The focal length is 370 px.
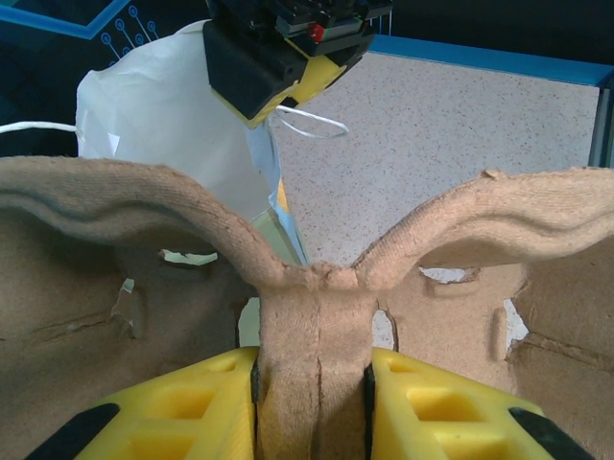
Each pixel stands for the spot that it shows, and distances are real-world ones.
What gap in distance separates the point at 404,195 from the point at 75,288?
0.453 meters

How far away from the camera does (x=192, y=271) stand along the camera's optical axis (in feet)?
0.369

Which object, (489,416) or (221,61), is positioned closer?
(489,416)

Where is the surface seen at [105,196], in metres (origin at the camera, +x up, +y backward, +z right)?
(0.006, -0.074, -0.040)

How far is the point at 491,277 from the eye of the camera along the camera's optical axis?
0.119m

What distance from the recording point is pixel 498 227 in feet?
0.252

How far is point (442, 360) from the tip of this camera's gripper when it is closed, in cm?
4.8

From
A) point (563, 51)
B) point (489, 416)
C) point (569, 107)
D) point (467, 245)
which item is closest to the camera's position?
point (489, 416)

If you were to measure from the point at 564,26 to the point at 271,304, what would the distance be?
705mm

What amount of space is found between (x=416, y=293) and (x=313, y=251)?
0.382m

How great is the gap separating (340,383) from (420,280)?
50 mm

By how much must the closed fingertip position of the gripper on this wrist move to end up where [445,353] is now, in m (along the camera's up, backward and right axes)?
(-0.005, -0.024, 0.042)

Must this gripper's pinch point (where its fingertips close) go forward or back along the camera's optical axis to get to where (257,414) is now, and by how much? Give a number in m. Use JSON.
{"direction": "back", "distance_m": 0.017}

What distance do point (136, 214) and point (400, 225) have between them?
0.054 metres

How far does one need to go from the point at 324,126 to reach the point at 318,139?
0.026 meters

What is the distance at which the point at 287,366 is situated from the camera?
0.238ft

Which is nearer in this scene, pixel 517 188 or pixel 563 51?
pixel 517 188

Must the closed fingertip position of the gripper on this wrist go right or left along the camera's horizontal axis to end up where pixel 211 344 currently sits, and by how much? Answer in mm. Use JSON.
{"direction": "left", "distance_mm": 30}

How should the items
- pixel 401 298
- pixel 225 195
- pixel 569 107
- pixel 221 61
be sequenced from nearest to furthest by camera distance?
1. pixel 401 298
2. pixel 221 61
3. pixel 225 195
4. pixel 569 107

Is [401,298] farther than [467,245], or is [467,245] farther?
[401,298]

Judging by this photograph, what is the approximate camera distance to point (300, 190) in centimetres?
54.4

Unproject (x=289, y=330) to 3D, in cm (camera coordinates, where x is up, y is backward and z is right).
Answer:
(-2.0, -7.3, -0.3)

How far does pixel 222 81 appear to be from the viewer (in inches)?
8.94

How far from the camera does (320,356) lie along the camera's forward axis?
7.3 cm

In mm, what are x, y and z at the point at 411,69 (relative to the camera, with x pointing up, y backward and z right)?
(271, -629, 176)

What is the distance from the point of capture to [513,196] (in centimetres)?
7.4

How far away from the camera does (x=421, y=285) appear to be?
11.2 centimetres
